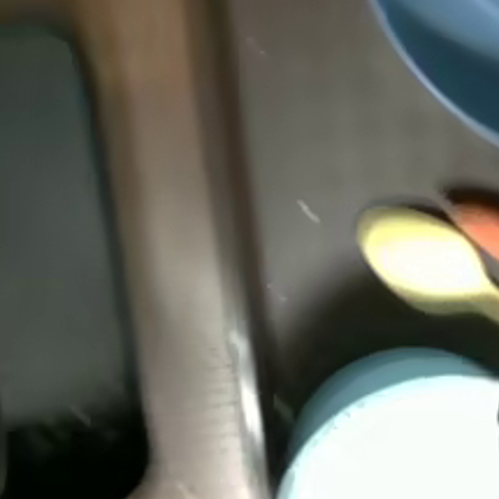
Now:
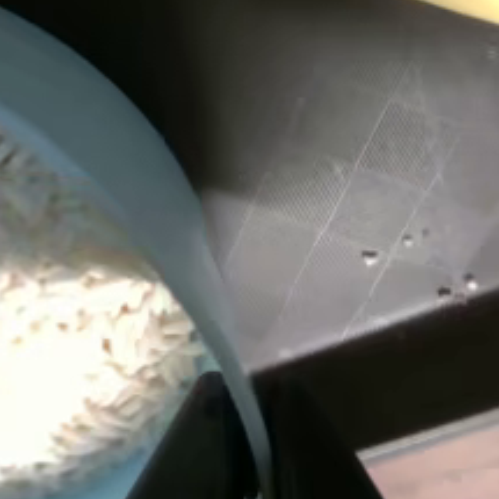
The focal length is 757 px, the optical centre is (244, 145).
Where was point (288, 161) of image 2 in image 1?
out of view
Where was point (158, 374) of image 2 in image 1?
out of view
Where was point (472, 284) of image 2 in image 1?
out of view
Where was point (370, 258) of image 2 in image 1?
out of view
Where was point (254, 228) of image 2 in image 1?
out of view
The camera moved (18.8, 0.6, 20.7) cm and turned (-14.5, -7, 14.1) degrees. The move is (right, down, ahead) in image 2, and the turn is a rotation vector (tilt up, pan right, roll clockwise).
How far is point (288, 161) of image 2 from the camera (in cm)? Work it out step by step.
In image 1: out of view, so can't triangulate
Depth ≈ 11.7 cm
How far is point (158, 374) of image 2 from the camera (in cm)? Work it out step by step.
In image 1: out of view, so can't triangulate
Depth ≈ 12.2 cm
